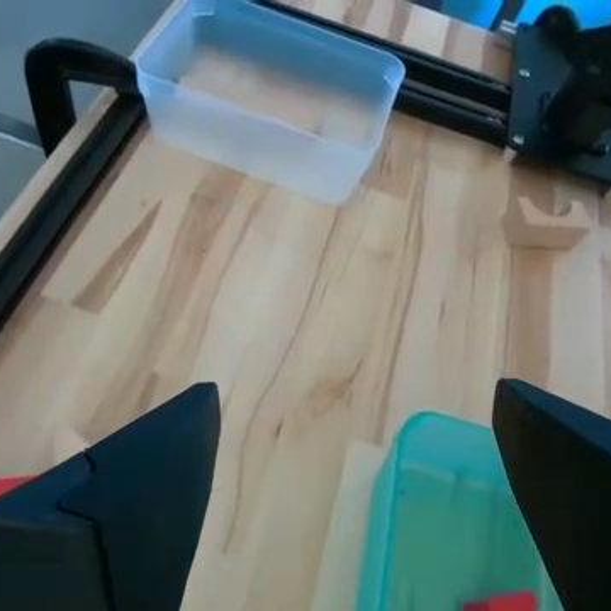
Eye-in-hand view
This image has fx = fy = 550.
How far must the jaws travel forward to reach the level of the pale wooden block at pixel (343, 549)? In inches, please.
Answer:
6.0 inches.
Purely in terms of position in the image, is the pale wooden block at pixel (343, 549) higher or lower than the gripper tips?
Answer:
Lower.
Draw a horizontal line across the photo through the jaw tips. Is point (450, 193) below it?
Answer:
No.
